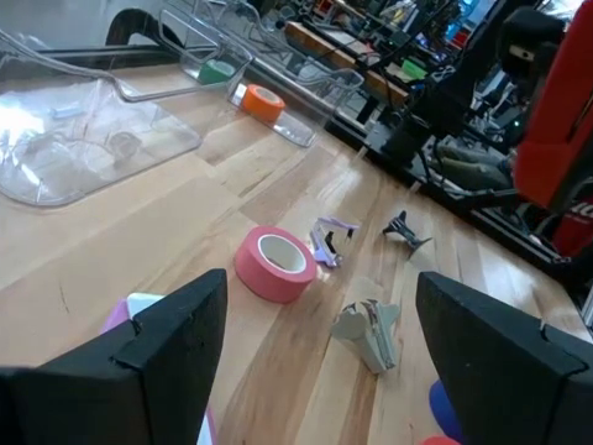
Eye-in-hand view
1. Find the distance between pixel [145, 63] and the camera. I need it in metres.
about 0.55 m
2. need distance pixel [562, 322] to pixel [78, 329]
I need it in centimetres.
about 62 cm
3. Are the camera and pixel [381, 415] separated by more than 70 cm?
no
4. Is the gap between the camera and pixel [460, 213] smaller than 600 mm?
no
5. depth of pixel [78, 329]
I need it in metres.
about 0.22 m
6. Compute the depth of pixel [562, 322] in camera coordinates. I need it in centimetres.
about 58 cm
